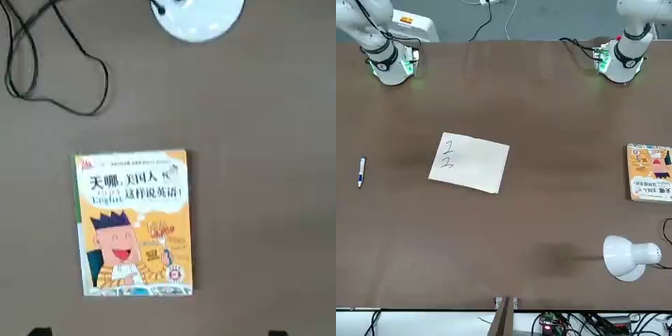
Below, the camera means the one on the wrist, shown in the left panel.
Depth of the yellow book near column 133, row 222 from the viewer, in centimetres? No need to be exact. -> 58 centimetres
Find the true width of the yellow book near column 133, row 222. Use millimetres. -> 181 millimetres
